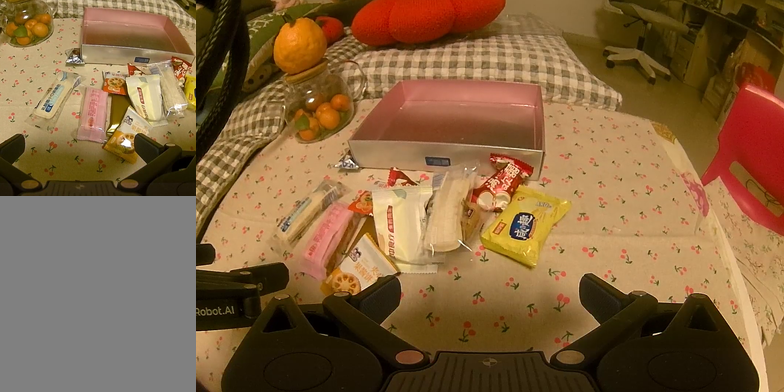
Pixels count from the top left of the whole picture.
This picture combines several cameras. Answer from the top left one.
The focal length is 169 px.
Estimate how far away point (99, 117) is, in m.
0.24
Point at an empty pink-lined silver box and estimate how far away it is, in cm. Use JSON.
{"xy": [128, 54], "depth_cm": 31.2}
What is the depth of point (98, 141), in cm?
22.6
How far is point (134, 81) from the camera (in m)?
0.26
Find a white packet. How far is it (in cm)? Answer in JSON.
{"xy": [145, 98], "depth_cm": 25.1}
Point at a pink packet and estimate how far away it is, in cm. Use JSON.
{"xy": [93, 115], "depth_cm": 23.8}
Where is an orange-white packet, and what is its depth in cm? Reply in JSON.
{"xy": [126, 139], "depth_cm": 21.7}
